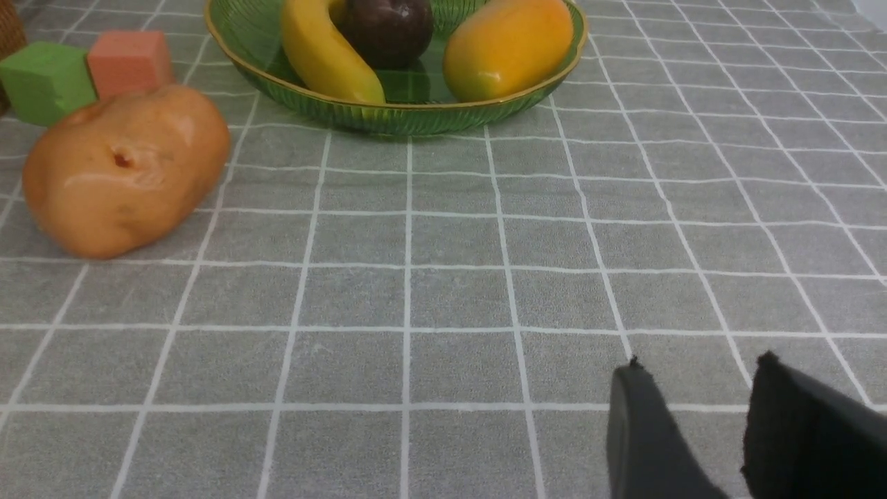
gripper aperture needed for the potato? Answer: Roughly 3.7 inches
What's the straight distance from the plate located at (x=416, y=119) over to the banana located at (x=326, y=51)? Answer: Roughly 3.0 inches
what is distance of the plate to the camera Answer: Roughly 14.2 inches
